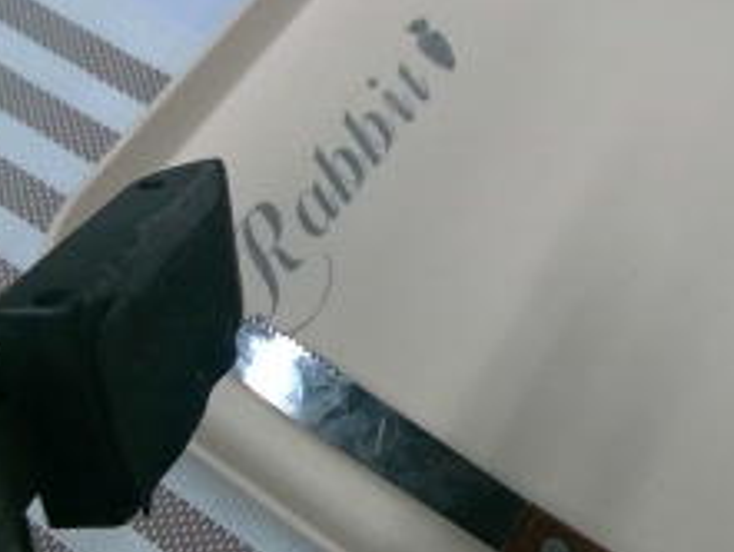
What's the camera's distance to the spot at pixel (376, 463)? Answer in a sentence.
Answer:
From the viewpoint of this photo, the spot at pixel (376, 463) is 169 mm away.
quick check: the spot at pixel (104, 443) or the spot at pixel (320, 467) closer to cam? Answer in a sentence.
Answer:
Comparing the spot at pixel (104, 443) with the spot at pixel (320, 467), the nearer to the camera is the spot at pixel (104, 443).
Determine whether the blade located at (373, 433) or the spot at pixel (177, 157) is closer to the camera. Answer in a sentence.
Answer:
Between the blade located at (373, 433) and the spot at pixel (177, 157), the one closer to the camera is the blade located at (373, 433).
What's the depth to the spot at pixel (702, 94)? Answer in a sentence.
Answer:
In this image, the depth of the spot at pixel (702, 94) is roughly 187 mm.
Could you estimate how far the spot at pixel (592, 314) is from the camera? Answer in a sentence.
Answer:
The distance from the camera to the spot at pixel (592, 314) is 173 mm.
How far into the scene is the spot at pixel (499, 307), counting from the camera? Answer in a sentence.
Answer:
The spot at pixel (499, 307) lies at roughly 177 mm from the camera.
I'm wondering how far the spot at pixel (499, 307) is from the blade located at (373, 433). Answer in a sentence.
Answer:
In the real scene, the blade located at (373, 433) and the spot at pixel (499, 307) are separated by 43 mm, point to point.
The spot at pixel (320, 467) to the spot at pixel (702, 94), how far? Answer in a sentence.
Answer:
From the spot at pixel (320, 467) to the spot at pixel (702, 94) it is 140 mm.
